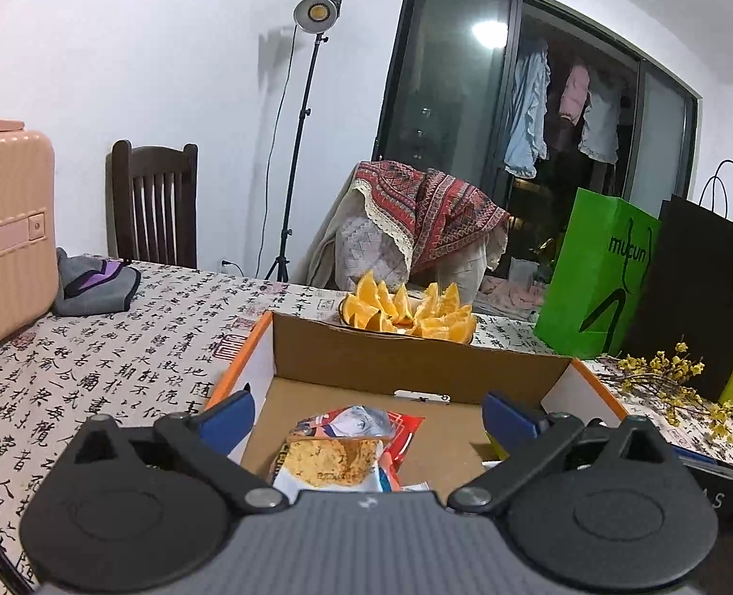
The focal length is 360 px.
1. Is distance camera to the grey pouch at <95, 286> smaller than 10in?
no
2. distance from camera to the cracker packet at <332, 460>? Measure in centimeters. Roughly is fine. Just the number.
17
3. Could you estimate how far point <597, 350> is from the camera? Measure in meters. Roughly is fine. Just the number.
0.52
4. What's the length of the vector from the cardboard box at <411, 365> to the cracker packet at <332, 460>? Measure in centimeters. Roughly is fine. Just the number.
18
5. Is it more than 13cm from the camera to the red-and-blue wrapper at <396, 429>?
yes
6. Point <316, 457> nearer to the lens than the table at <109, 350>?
yes
